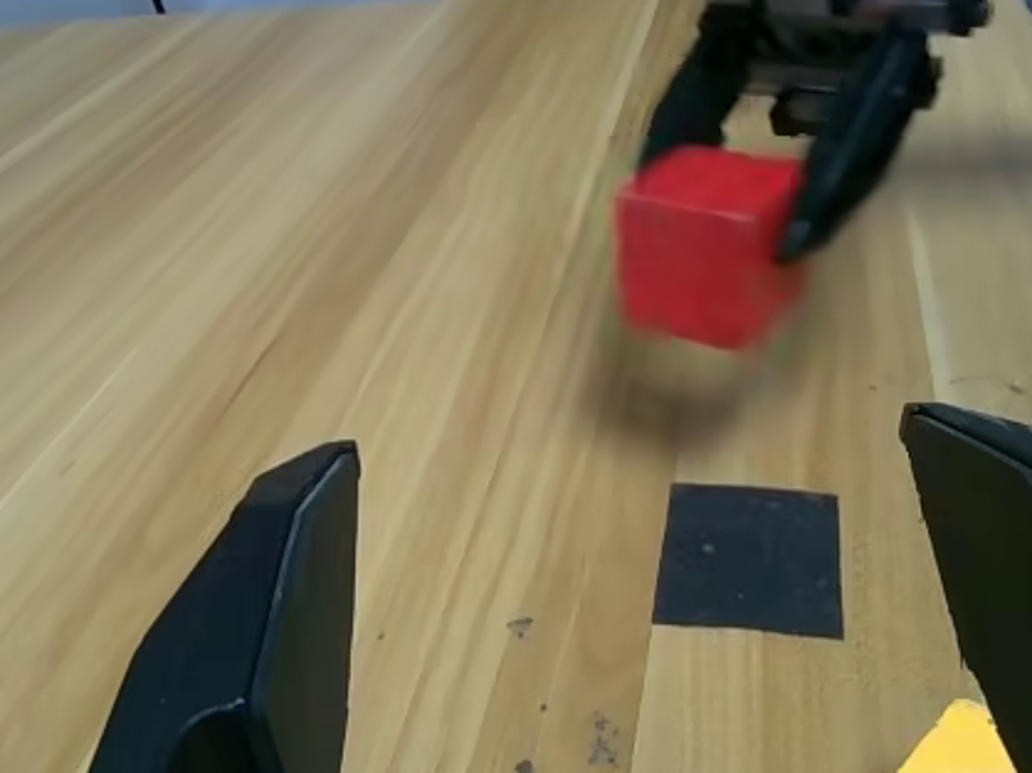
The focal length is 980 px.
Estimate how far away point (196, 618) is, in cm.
8.6
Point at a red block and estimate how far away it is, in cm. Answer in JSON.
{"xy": [702, 216], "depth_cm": 24.6}
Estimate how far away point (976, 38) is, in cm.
54.8
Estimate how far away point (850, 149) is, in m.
0.256
